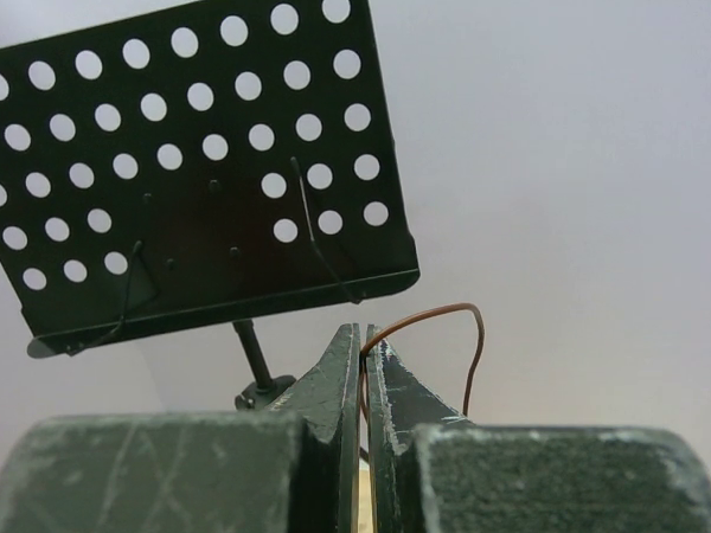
quick q: the spot at pixel (672, 81) under 1000 millimetres from the cam? Write 1 for yes and 0 for no.
1
Of the spot at pixel (450, 353) and the spot at pixel (218, 56), which sits deeper in the scene?
the spot at pixel (450, 353)
Which sits further from the lens, the spot at pixel (235, 32) or the spot at pixel (655, 53)?
the spot at pixel (655, 53)
Can you tell how far the spot at pixel (49, 116) is from the camera? Roughly is fine. Say it as you would aloud.
four hundred fourteen millimetres
How far is the spot at pixel (190, 78) from where the picture was taken? Roughly is fine. Say it as you would aloud.
three hundred ninety-nine millimetres
Checking: how far is the spot at pixel (218, 56) from the spot at pixel (450, 353)? Roughly is fine. Say it as you would aloud.
four hundred eighty-seven millimetres
